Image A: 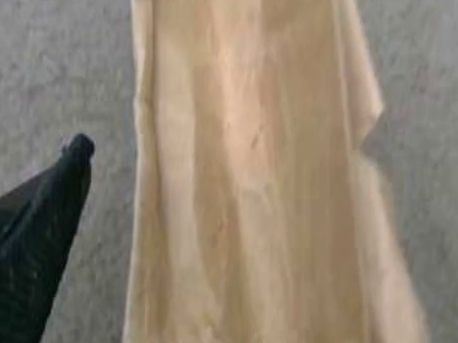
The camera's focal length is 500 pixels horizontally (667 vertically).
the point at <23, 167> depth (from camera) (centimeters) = 17
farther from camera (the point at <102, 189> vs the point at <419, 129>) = point at <419, 129>
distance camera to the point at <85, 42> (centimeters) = 20
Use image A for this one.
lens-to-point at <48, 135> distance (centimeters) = 18
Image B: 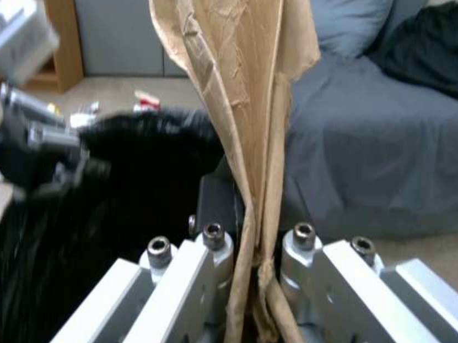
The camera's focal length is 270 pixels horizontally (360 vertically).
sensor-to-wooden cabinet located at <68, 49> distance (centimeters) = 150
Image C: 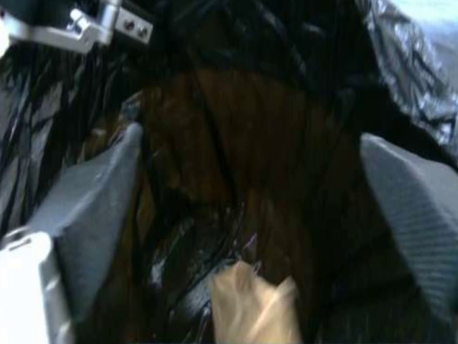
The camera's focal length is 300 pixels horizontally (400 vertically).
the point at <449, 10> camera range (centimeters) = 49
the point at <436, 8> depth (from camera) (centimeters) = 50
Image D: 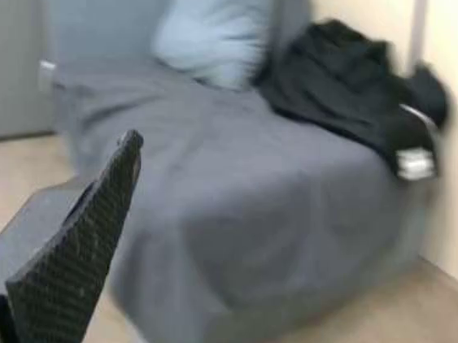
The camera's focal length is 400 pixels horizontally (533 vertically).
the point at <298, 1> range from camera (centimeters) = 129
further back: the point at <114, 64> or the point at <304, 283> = point at <114, 64>
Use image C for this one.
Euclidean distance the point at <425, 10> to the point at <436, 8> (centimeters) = 3
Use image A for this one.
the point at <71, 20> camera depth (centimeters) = 20
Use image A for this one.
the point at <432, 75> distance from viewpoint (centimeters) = 22
